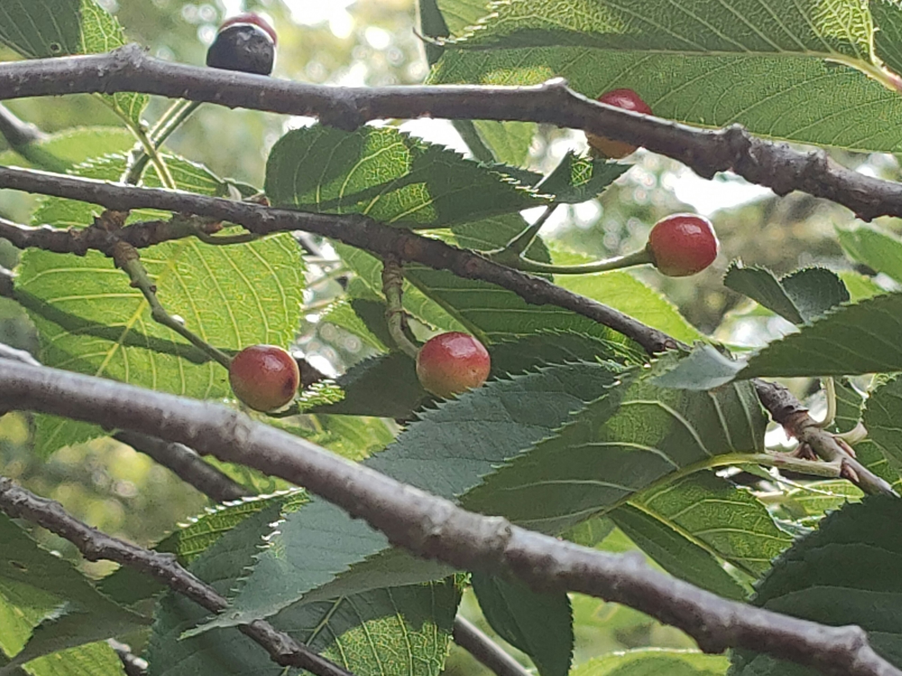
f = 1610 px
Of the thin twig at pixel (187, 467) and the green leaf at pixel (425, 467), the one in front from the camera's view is the green leaf.
